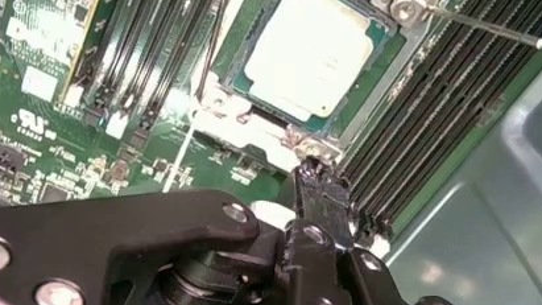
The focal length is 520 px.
Q: How wide is the cpu seen at (307,50), for grasping purposes?
A: 4.3cm
Q: Please report the distance between the lens and the cpu seen at (307,50).
A: 21.0cm
